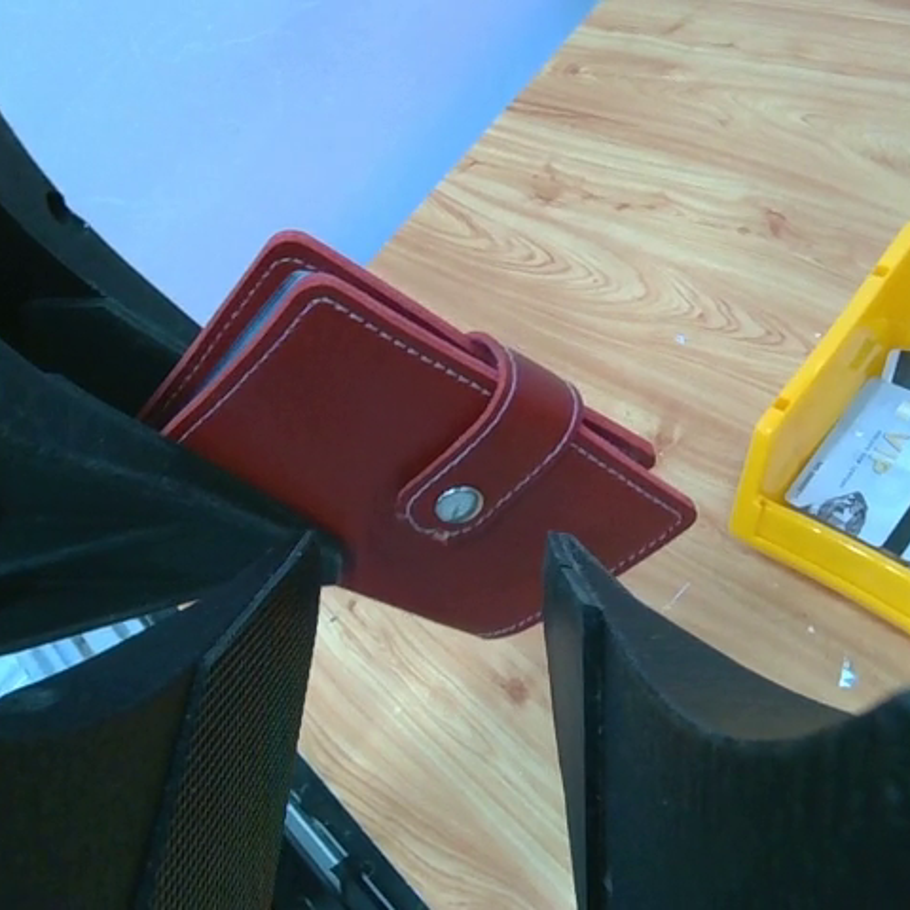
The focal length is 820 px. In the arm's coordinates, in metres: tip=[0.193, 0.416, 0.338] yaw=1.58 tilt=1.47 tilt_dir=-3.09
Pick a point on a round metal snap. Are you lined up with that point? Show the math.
Round metal snap: pixel (457, 507)
Where the gripper would land if lowered straight down: (717, 831)
Gap right in the picture ≈ 0.002 m
Gap up in the picture ≈ 0.012 m
Picture right, in the arm's axes = (cos(yaw), sin(yaw)) = (cos(1.58), sin(1.58)) = (-0.009, 1.000)
Picture up, in the arm's axes = (-sin(yaw), cos(yaw)) = (-1.000, -0.009)
Move = gap right × picture right + gap up × picture up = 0.002 × (-0.009, 1.000) + 0.012 × (-1.000, -0.009) = (-0.012, 0.002) m
Target = tip + move = (0.193, 0.416) + (-0.012, 0.002) = (0.181, 0.418) m
Length of the move = √((-0.012)² + 0.002²) = 0.012 m
Lined up (within 0.02 m)? 0.012 < 0.02, so yes
